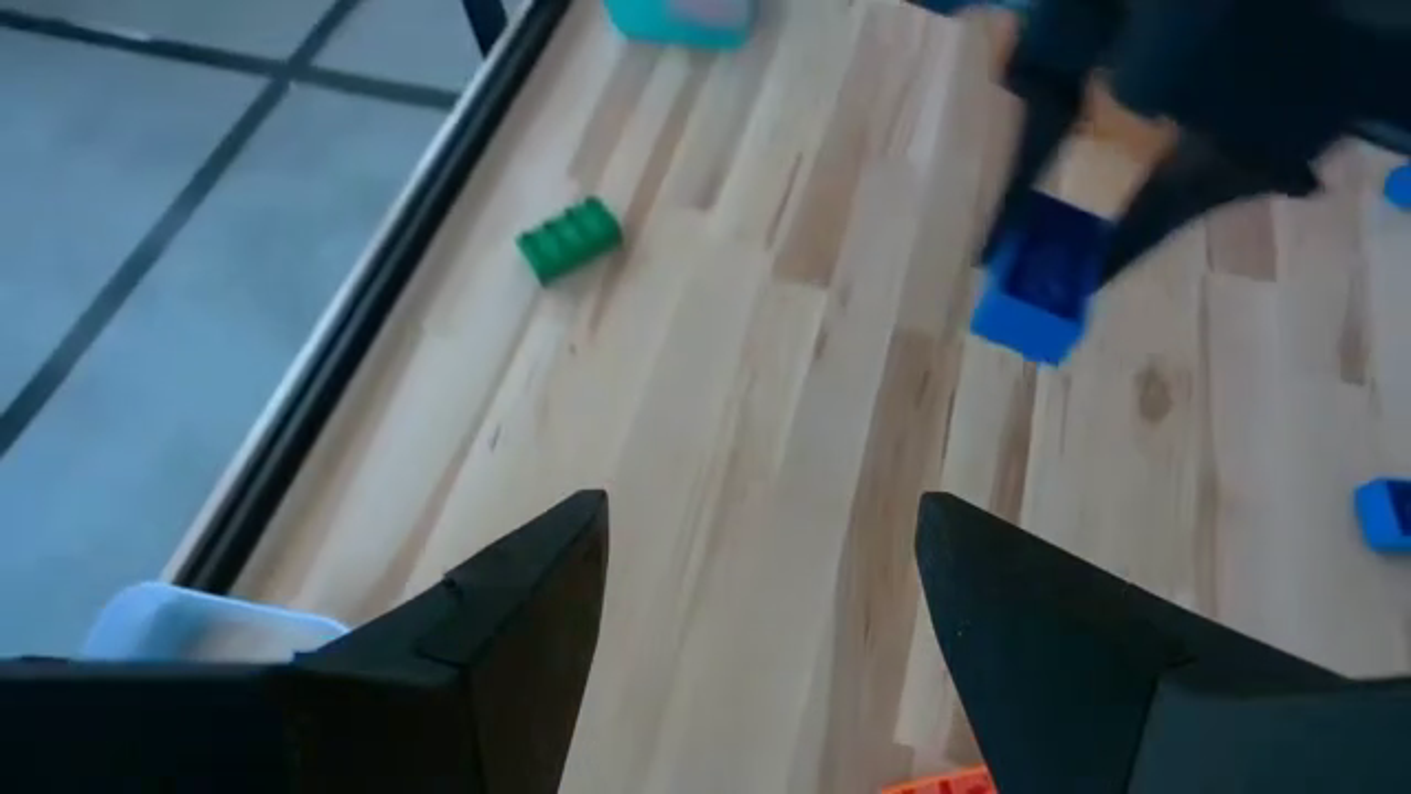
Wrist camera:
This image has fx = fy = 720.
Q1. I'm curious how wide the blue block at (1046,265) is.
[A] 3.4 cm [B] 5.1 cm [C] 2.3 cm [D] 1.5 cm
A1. A

